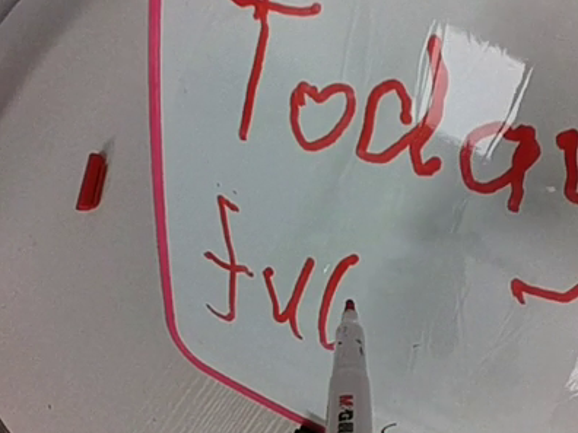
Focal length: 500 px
Pixel (x=215, y=9) lies at roughly 0.171 m from the camera.
Pixel (x=492, y=159) and pixel (x=514, y=158) sit about 0.007 m from each other.
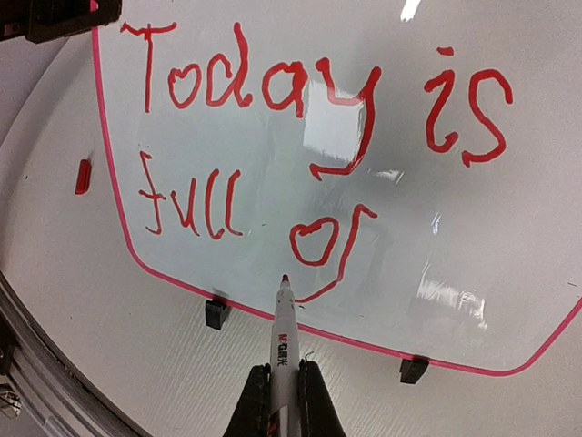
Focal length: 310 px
Pixel (x=188, y=266) lies at roughly 0.241 m from the camera.
Pixel (x=426, y=63) and pixel (x=282, y=63) sit about 0.068 m from each other.
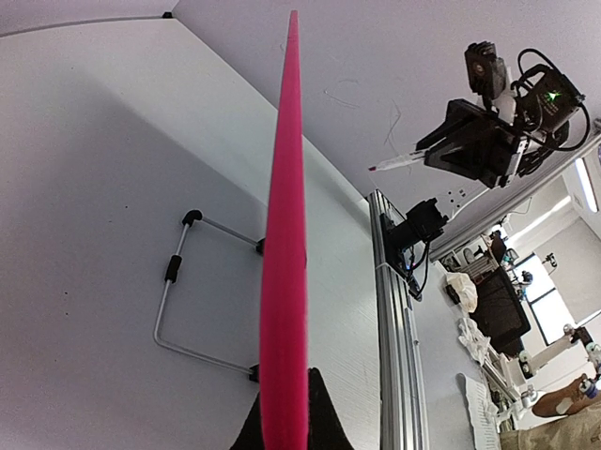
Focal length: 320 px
Pixel (x=219, y=94) lies at roughly 0.577 m from the camera.
Pixel (x=248, y=334) and pixel (x=161, y=127) sit about 0.288 m from each other.
